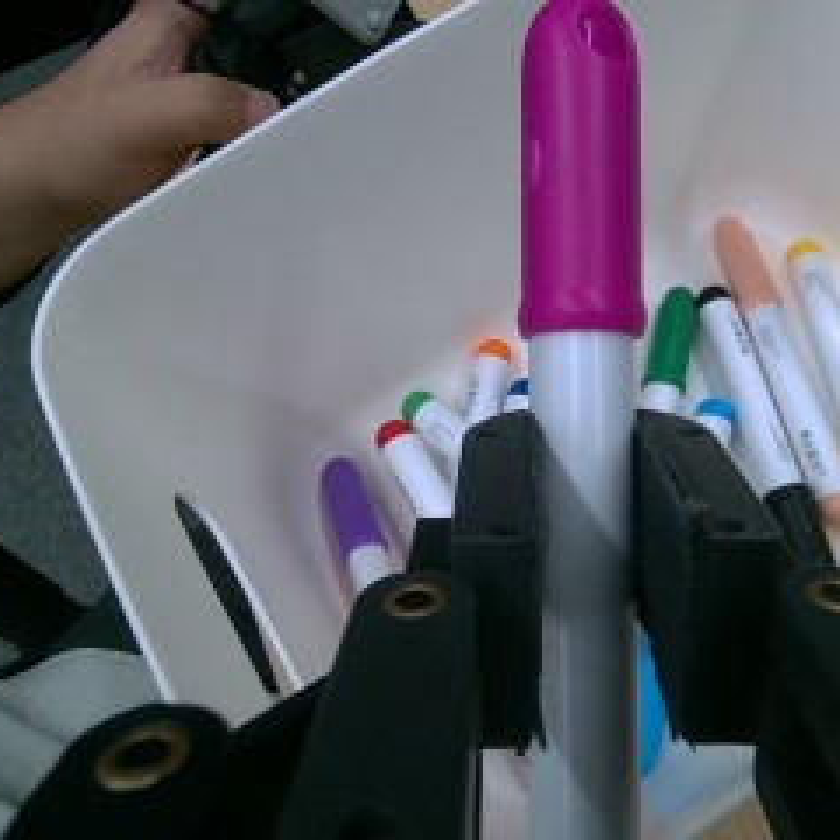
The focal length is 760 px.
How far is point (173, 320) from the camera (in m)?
0.203
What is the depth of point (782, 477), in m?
0.273
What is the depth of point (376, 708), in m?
0.057
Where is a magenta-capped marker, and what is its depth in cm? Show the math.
Position in the image: (579, 71)
Opposite edges: (523, 169), (638, 169)
Size in the image = 638 - 523 = 115 px
Physical size ~ 1.6 cm
Depth = focal length * physical size / size in the image = 760 * 1.6 / 115 = 10.6 cm
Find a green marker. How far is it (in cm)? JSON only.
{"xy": [673, 330], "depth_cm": 30.4}
